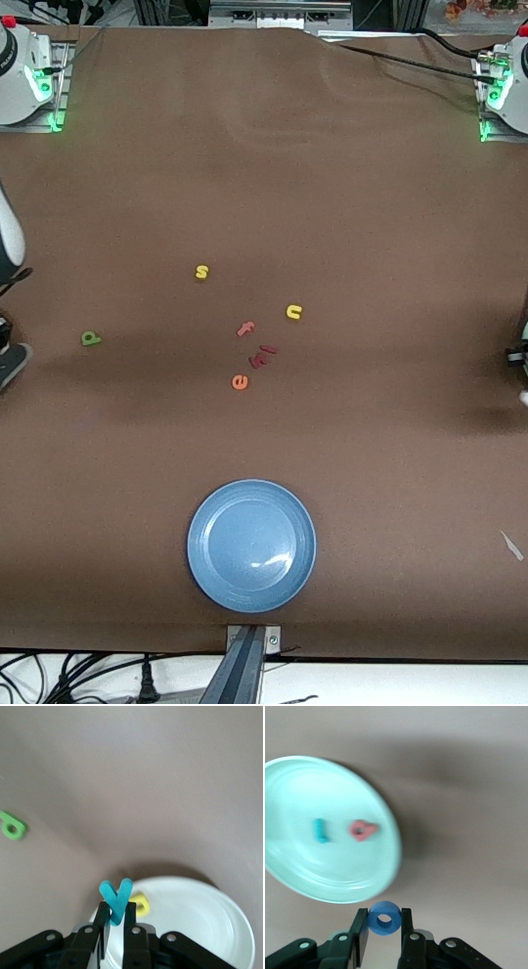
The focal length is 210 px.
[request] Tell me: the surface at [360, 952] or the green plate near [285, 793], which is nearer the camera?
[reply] surface at [360, 952]
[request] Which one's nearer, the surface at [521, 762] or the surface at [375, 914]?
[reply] surface at [375, 914]
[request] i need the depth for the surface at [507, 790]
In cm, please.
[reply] 21.5
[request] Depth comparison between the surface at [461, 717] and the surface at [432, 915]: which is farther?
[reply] surface at [432, 915]
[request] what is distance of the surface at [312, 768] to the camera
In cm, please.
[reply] 23.0
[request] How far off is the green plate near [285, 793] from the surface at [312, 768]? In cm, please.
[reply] 5.2
